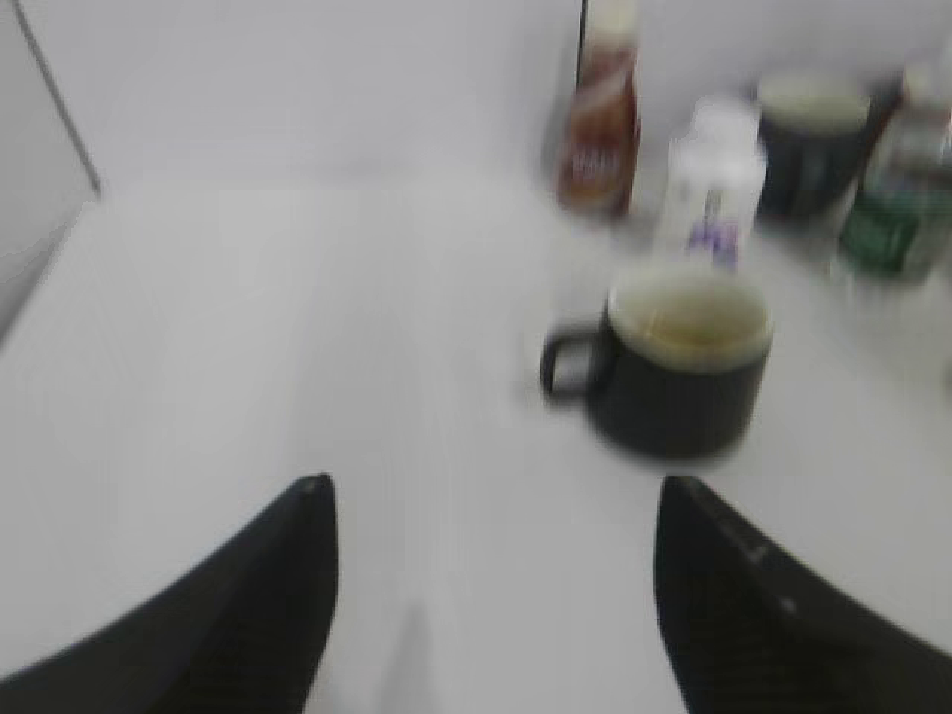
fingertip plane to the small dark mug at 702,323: 10.6 inches
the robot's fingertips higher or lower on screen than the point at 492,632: higher
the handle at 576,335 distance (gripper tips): 10.0 inches
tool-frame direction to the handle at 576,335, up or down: down
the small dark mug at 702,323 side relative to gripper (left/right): right
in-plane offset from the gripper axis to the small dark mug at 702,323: right 4.6 inches; down 2.4 inches
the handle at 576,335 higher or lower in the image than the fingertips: higher
